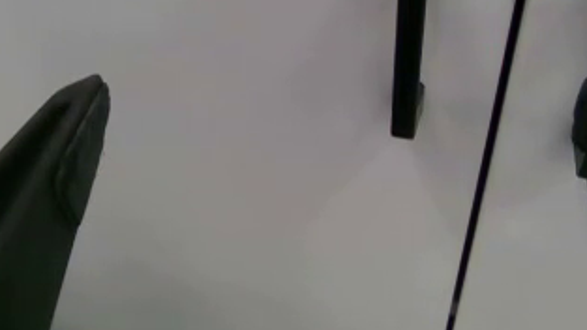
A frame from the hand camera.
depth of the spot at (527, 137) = 28.9 cm.
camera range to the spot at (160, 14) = 30.1 cm.
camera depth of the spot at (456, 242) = 35.7 cm.
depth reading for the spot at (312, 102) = 31.3 cm.
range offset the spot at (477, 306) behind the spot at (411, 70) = 14.0 cm.
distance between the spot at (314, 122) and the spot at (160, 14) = 9.6 cm.
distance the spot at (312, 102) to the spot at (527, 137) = 10.6 cm.
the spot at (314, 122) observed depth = 32.3 cm.
